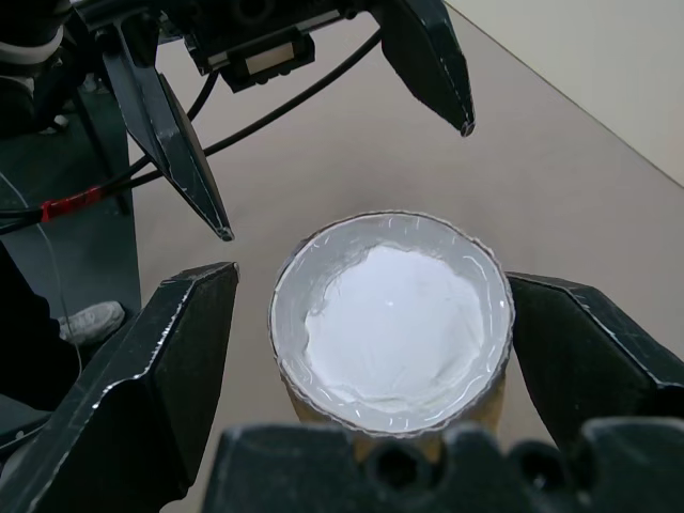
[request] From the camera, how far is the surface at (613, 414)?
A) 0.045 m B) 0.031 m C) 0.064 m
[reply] C)
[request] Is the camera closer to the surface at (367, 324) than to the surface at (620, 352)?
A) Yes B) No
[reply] B)
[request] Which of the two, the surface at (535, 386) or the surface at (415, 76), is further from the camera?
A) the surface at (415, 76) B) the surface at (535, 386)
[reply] A)
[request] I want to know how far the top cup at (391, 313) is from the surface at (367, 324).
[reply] 0.005 m
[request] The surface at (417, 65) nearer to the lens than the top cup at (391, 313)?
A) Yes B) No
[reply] B)
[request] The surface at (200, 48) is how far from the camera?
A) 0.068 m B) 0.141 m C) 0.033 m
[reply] B)
